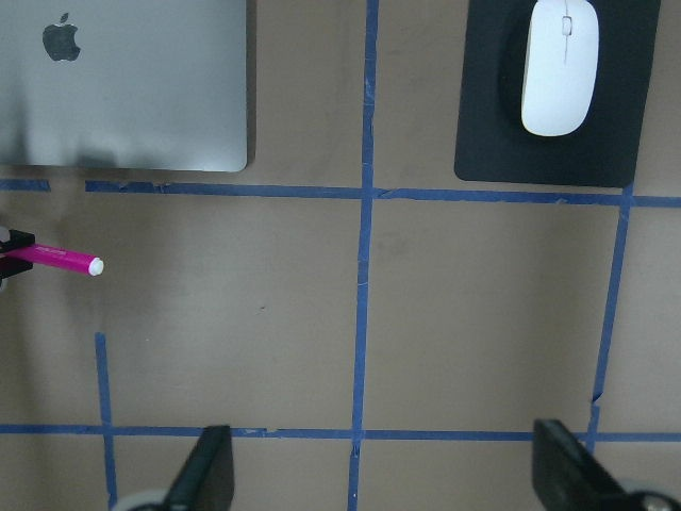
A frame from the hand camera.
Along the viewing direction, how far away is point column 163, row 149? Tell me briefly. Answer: About 428 millimetres from the camera.
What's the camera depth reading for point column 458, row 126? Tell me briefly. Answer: Roughly 436 millimetres from the viewpoint.
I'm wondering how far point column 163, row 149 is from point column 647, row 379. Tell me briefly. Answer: I'd say 510 millimetres.
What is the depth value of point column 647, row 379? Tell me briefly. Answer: 491 millimetres.
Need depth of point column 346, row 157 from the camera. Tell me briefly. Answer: 439 millimetres, roughly.
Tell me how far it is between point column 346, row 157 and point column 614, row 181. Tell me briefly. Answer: They're about 245 millimetres apart.
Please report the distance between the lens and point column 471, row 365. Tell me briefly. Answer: Somewhere near 483 millimetres.
